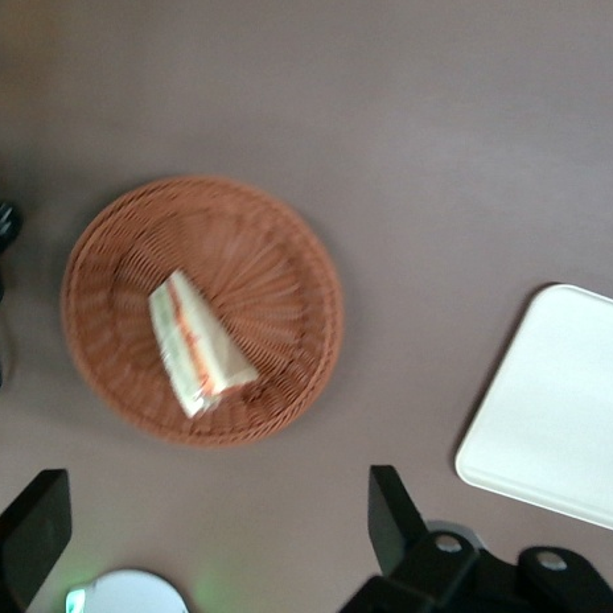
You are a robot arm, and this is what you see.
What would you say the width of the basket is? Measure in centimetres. 29.4 cm
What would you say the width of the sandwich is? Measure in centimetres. 7.0 cm
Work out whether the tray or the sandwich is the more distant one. the tray
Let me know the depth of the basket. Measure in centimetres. 54.4 cm
